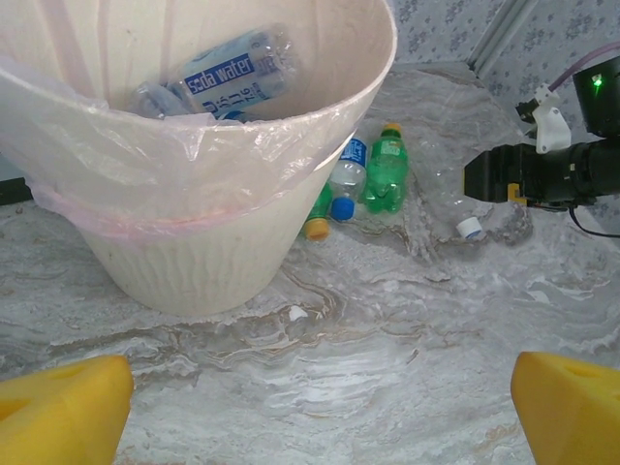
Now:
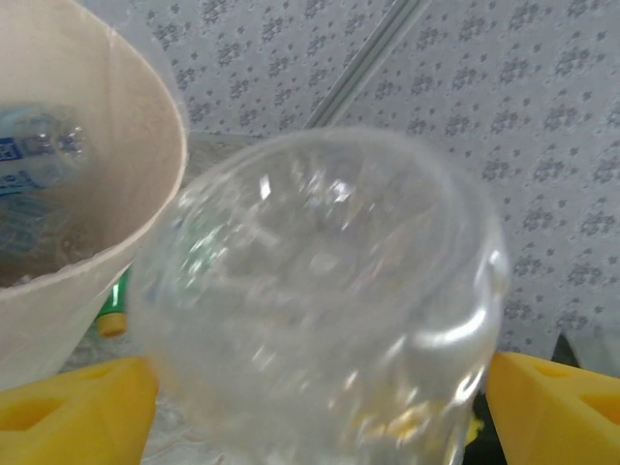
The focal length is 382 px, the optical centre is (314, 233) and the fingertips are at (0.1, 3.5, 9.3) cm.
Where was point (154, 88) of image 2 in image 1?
out of view
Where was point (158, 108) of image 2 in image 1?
[362, 2]
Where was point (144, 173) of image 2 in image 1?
[348, 70]
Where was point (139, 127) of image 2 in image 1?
[342, 26]
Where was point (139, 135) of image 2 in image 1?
[343, 34]
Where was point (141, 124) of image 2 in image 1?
[344, 22]
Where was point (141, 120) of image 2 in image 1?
[344, 18]
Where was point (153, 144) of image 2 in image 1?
[357, 38]
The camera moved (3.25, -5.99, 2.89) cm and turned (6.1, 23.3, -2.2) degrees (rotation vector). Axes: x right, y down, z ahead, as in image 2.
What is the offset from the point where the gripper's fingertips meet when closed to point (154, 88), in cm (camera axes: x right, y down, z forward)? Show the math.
Same point in image 1: out of view, so can't triangulate
Depth ≈ 26.7 cm
Right of the camera = (x - centre x) · depth / focal length = (154 - 314) · 26.7 / 382 = -11.2 cm
Down from the camera = (y - centre y) · depth / focal length = (88 - 233) · 26.7 / 382 = -10.1 cm
From the fingertips = (right, down, depth) - fingertips = (-11.2, -10.1, 26.7) - (0.1, 3.5, 9.3) = (-11.3, -13.6, 17.4) cm
Between the fingers? no
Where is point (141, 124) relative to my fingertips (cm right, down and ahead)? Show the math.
Same point in image 1: (344, 22)
Lens distortion: small
Corrected for the turn = (344, 22) rotated by (-6.1, -23.3, 2.2) degrees = (194, 62)
Disparity in y = 62 - 124 = -62 px
Pixels from centre = 62 - 233 = -171 px
Depth = (focal length · move down - pixels from centre · move ahead) / disparity = (382 · (-5.99) - (-171) · 2.89) / (-62) = (-2288.18 - (-494.19)) / (-62) = -1793.99 / (-62) = 28.9 cm
Right of the camera ≈ -13.3 cm
Down from the camera ≈ -8.3 cm
From the fingertips = (right, down, depth) - fingertips = (-13.3, -8.3, 28.9) - (0.1, 3.5, 9.3) = (-13.4, -11.8, 19.6) cm
Between the fingers? no
